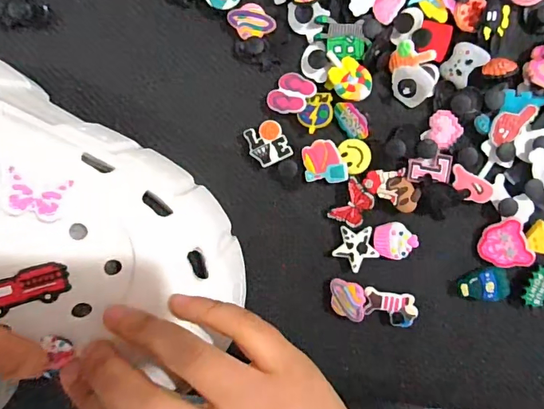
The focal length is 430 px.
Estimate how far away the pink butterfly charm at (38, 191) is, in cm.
18.9
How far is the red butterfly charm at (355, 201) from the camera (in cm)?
26.0
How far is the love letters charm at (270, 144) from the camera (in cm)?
26.6
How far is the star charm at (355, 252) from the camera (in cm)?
26.2
